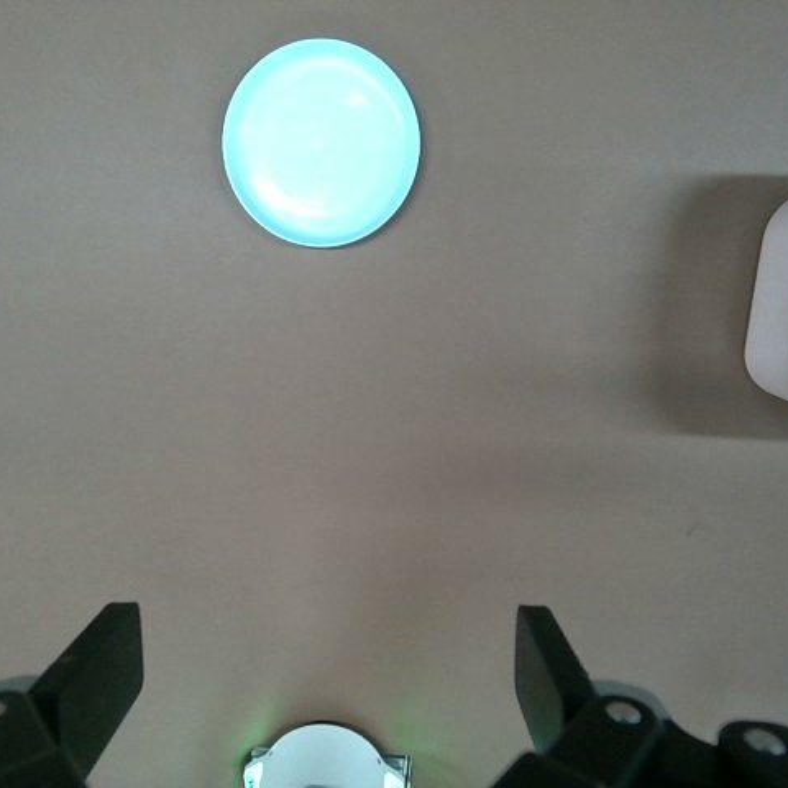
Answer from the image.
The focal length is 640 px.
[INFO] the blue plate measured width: 18.4 centimeters
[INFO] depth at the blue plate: 59.9 centimeters
